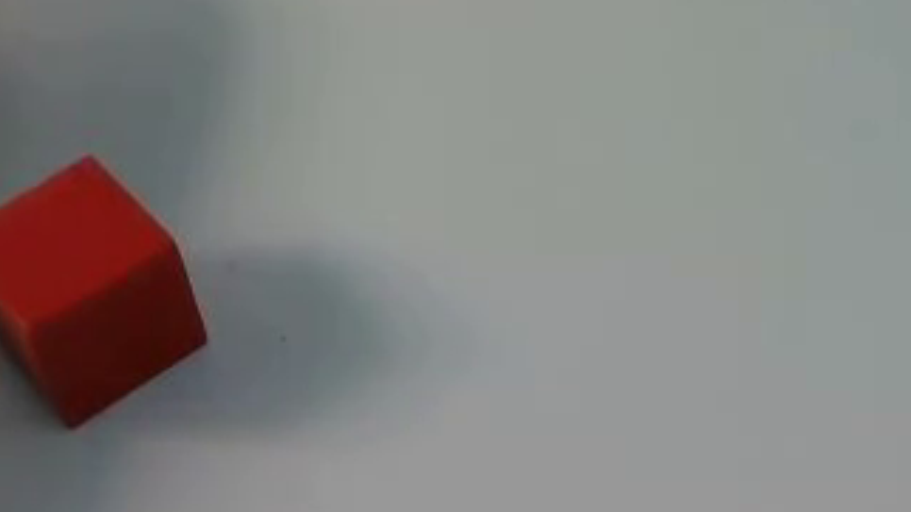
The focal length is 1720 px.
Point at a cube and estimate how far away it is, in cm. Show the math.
Pixel: (74, 272)
Edges: (26, 194), (144, 380)
Span in the image = √((144 - 26)² + (380 - 194)²) = 220 px
Actual span ≈ 6.6 cm
Distance = focal length · actual span / span in the image = 1720 · 6.6 / 220 = 51.6 cm
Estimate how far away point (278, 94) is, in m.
0.618
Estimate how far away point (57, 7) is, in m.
0.659
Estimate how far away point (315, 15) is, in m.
0.647
